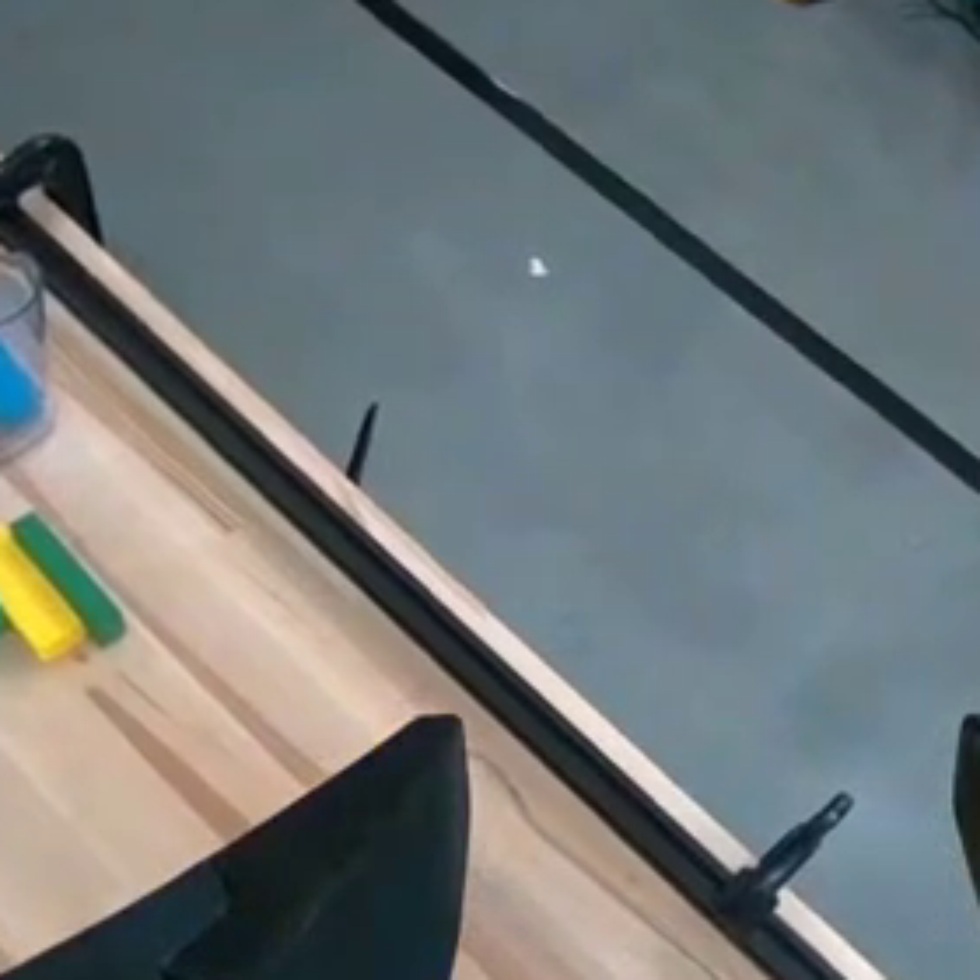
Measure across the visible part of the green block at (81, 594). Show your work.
Actual size ~ 7.9 cm
Opposite edges: (21, 516), (116, 638)
Size in pixels = sqrt((116 - 21)**2 + (638 - 516)**2) = 155 px
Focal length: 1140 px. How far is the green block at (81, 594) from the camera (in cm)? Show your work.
Depth = focal length * actual size / size in pixels = 1140 * 7.9 / 155 = 58.1 cm
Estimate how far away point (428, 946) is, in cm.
9.1
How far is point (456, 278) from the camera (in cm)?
201.7
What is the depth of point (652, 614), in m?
1.73
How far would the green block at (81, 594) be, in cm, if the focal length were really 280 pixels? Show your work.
Depth = focal length * actual size / size in pixels = 280 * 7.9 / 155 = 14.3 cm
